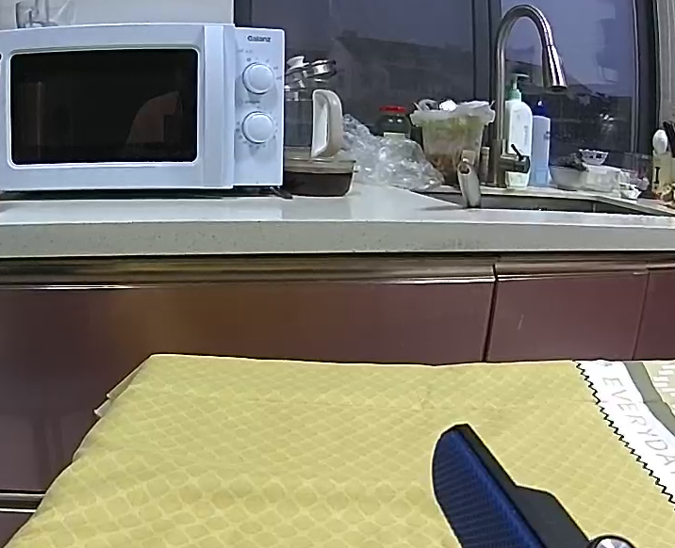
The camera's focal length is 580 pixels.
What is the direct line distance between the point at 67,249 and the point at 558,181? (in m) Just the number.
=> 1.255
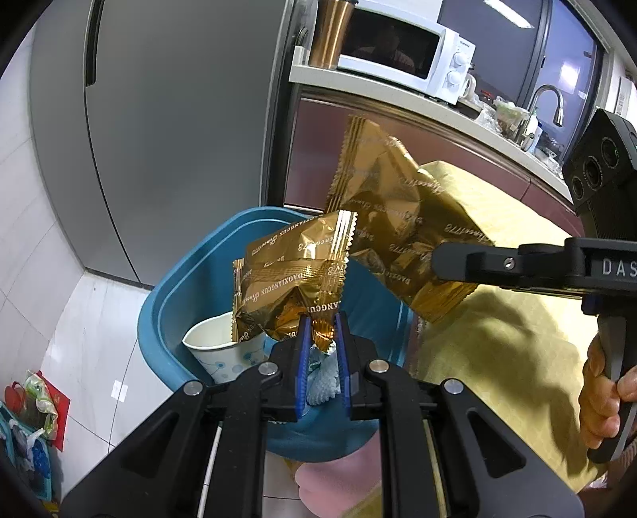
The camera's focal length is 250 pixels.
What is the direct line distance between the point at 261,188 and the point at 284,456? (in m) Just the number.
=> 0.507
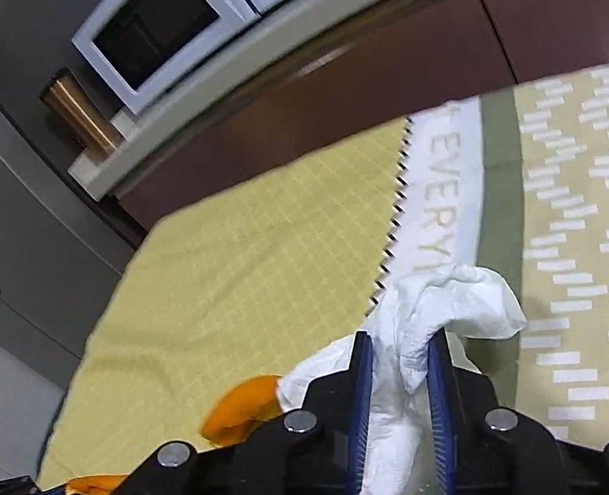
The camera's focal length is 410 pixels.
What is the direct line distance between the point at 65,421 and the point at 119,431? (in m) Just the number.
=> 0.139
